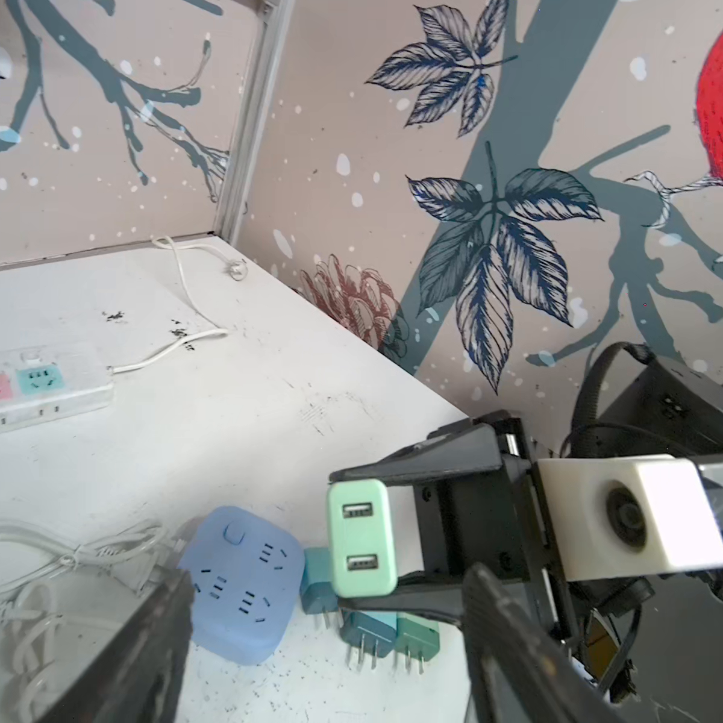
1. In the camera image, which side of the gripper is the blue socket block at (x=241, y=558) on: left or right?
left
2. Advancing 3 inches: do the gripper fingertips pass the blue socket block at (x=241, y=558)?
no
